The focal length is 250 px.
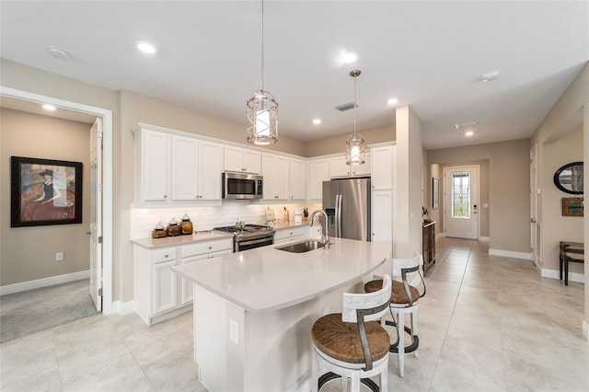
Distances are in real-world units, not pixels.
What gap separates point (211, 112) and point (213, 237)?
2.13 meters

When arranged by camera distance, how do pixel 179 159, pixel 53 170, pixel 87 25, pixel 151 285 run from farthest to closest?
pixel 53 170 → pixel 179 159 → pixel 151 285 → pixel 87 25

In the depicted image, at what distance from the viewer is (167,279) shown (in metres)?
2.92

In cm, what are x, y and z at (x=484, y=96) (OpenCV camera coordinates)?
(264, -138, 341)

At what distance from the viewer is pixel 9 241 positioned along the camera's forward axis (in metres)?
3.70

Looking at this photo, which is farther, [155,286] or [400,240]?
[400,240]

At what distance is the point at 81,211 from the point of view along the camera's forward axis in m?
4.33

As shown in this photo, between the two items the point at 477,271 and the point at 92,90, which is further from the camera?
the point at 477,271

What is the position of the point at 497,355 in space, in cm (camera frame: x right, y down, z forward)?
(190, 149, 230)

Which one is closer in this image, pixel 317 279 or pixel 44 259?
pixel 317 279

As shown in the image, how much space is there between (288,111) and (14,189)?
4321 mm

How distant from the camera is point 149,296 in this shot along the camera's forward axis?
2811 mm

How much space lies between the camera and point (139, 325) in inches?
112

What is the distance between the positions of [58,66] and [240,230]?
9.34 ft

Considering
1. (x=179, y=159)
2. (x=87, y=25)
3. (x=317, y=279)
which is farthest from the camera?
(x=179, y=159)

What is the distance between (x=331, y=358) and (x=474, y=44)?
2864 mm

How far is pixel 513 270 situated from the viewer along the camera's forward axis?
4914mm

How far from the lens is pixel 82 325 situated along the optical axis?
2.84 metres

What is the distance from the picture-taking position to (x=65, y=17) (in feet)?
6.35

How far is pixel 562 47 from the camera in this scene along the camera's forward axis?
7.55ft

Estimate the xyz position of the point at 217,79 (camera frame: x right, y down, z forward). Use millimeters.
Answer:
(-921, -1395, 2951)

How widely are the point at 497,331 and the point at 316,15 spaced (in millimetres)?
3644

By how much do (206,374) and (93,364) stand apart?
116 centimetres
